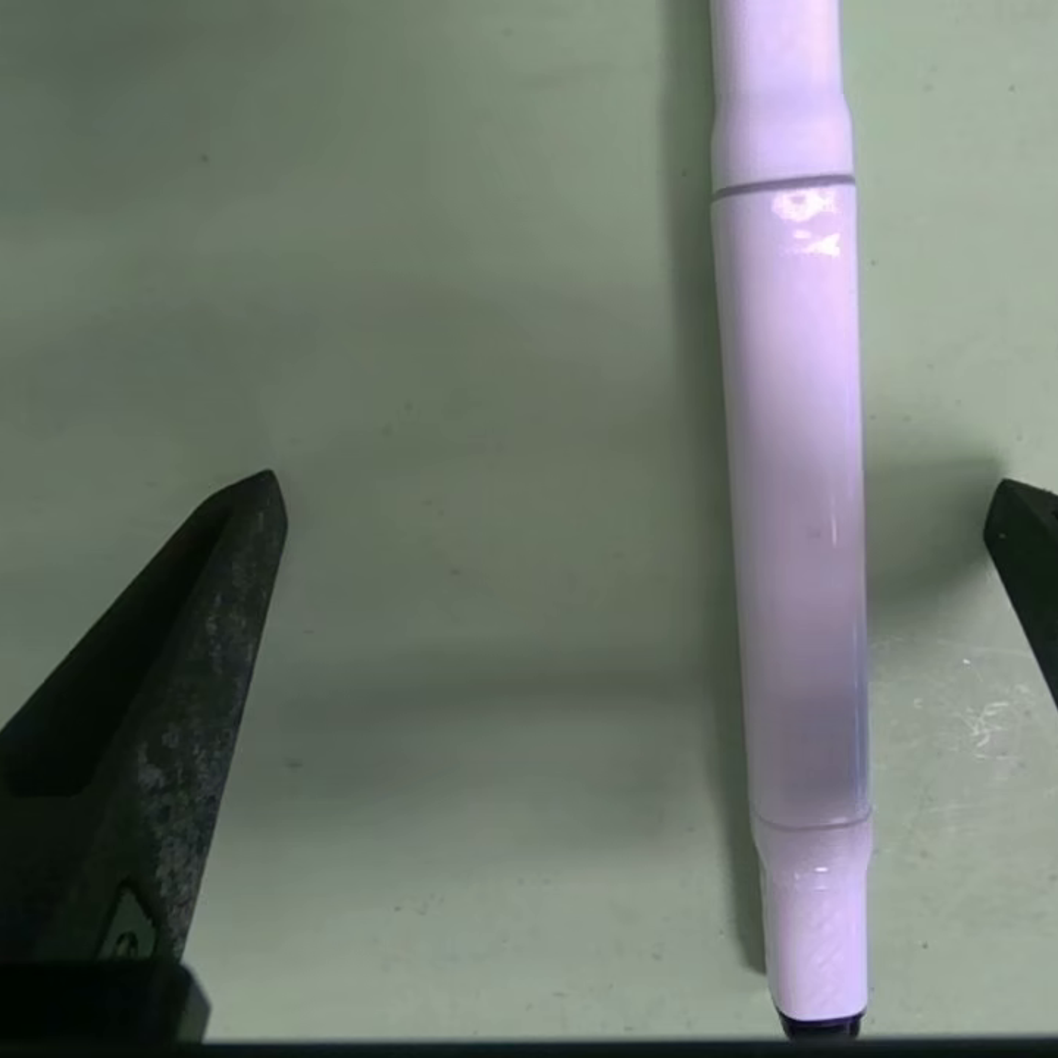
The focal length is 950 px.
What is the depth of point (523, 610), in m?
0.14
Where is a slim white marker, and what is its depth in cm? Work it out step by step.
Location: (804, 516)
Opposite edges: (730, 519), (864, 514)
Size in pixels = √((864 - 730)² + (519 - 514)²) = 134 px
True size ≈ 1.7 cm
Depth = focal length × true size / size in pixels = 950 × 1.7 / 134 = 12.1 cm
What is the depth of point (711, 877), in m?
0.14
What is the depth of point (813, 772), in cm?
12.6
